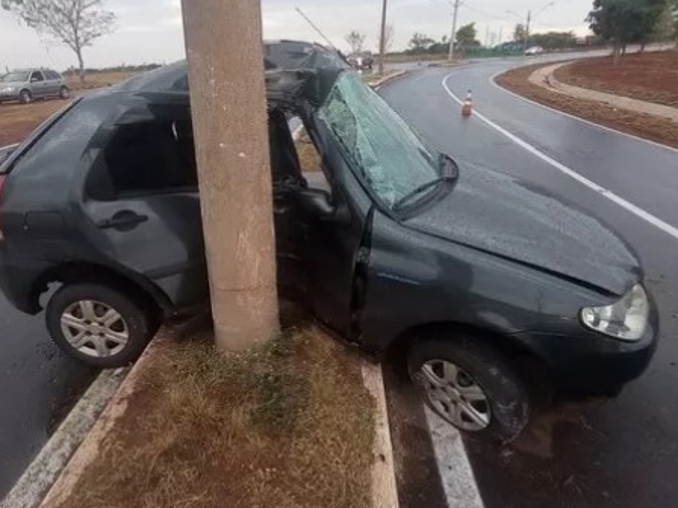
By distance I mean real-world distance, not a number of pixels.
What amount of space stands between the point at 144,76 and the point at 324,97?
1160mm

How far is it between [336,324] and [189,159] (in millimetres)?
1235

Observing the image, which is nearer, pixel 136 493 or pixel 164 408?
pixel 136 493

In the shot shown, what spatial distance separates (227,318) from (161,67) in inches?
65.8

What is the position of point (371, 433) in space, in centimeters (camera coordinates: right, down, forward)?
(14, 82, 253)

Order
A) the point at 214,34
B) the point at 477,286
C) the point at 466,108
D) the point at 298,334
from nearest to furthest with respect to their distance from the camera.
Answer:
the point at 214,34 < the point at 477,286 < the point at 298,334 < the point at 466,108

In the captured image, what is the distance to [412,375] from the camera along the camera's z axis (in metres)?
2.93

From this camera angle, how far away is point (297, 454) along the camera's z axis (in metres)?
2.31

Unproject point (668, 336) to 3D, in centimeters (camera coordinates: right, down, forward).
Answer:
(224, 56, 390)

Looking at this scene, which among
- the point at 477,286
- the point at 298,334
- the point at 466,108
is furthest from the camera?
the point at 466,108

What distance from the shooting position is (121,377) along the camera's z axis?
3262 mm

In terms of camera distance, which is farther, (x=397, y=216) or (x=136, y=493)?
(x=397, y=216)

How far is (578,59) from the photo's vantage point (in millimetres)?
51949

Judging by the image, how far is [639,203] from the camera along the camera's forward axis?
7151 mm

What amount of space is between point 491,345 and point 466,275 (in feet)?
1.28

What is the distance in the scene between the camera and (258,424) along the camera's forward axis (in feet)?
7.89

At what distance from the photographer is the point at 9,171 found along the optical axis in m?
3.05

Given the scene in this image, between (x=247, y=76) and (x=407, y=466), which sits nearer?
(x=247, y=76)

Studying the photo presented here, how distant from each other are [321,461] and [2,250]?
2275 millimetres

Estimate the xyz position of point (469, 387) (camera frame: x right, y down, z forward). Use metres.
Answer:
(0.64, 0.66, 2.75)

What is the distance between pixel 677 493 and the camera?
2.62m

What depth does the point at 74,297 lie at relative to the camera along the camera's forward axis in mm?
3105

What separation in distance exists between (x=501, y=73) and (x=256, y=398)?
3867cm
